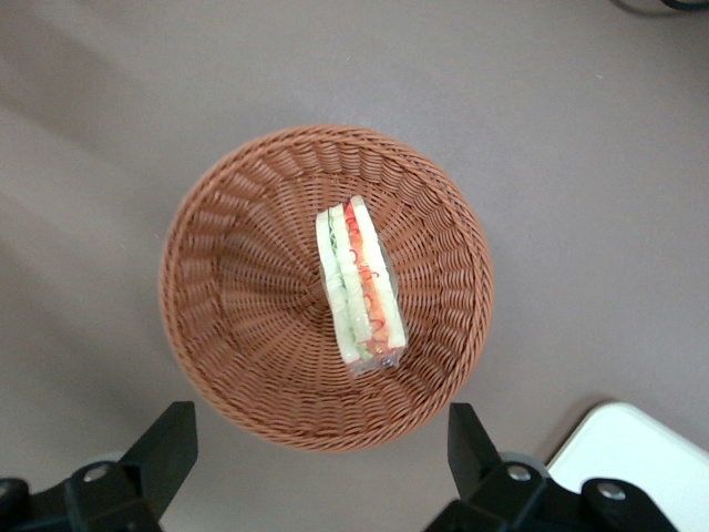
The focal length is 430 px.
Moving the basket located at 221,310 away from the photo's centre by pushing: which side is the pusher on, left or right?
right
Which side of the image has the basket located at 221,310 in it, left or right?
left
